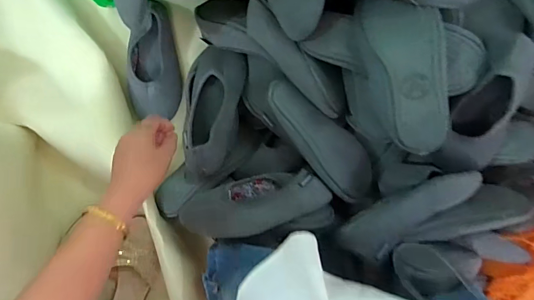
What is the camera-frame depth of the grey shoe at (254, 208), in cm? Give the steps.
Edge pixels: (182, 224), (325, 186)
Actual size parallel to the image plane ~ 23.6 cm
Size in pixels = sqrt((325 - 182)**2 + (224 - 186)**2) = 148 px
Focal length ~ 390 px
Distance from the camera = focal length * actual size / size in pixels = 390 * 23.6 / 148 = 62.2 cm
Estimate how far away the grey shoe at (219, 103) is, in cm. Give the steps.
Edge pixels: (222, 48), (202, 177)
Actual size parallel to the image plane ~ 22.6 cm
Size in pixels = sqrt((222 - 202)**2 + (177 - 48)**2) = 131 px
Distance from the camera = focal length * actual size / size in pixels = 390 * 22.6 / 131 = 67.3 cm
